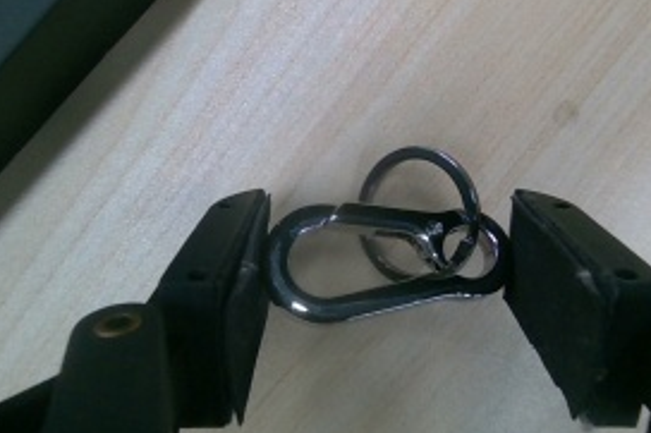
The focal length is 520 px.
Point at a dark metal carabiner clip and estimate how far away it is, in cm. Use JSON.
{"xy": [415, 226], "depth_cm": 9.2}
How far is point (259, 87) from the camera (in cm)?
12.0
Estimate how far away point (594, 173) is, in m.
0.127
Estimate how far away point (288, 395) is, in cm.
12.3
